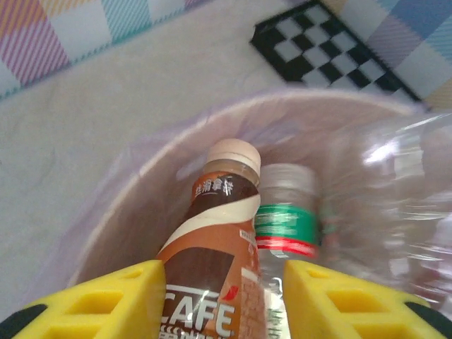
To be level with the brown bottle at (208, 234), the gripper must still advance 1.5cm.
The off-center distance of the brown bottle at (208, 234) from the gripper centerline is 0.6cm to the left.
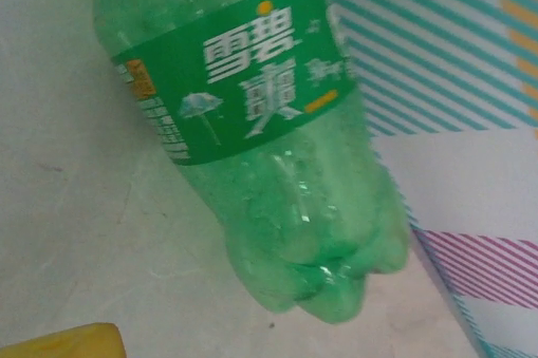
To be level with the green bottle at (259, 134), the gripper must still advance 2.7cm.
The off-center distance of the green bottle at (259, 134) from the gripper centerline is 1.7cm to the left.
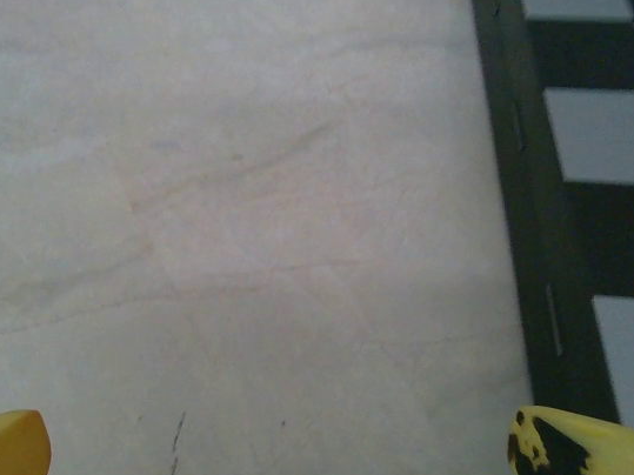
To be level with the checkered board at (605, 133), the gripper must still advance 8.8cm.
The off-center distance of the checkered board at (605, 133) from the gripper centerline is 11.0cm to the right.
